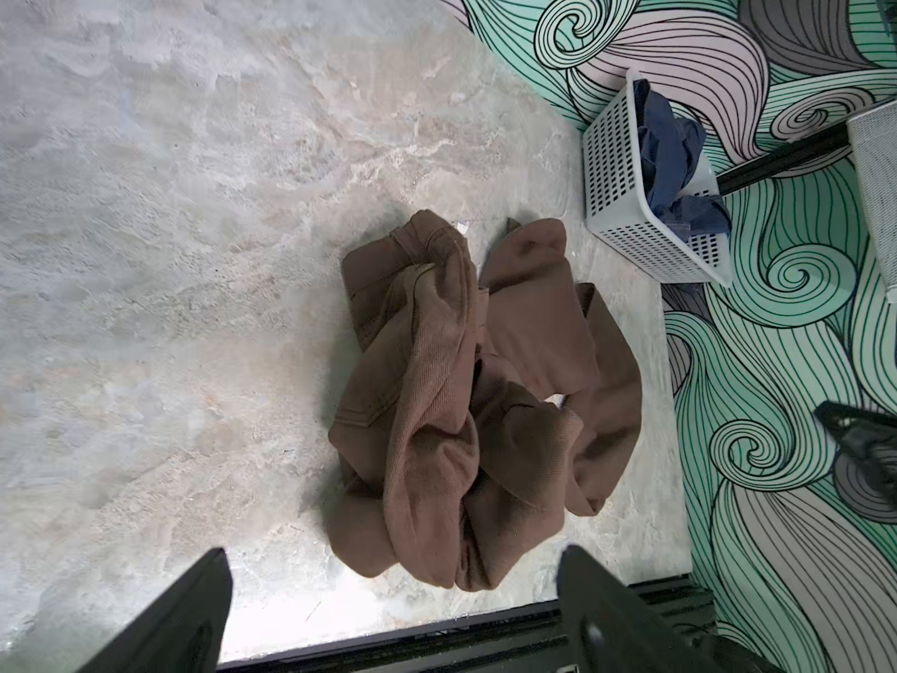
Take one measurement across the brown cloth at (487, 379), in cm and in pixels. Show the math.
Actual span ≈ 35.1 cm
Edge pixels: (473, 590), (496, 249)
Span in pixels = √((496 - 473)² + (590 - 249)²) = 342 px
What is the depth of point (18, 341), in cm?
22.5
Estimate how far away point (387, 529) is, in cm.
24.3
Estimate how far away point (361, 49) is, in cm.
42.4
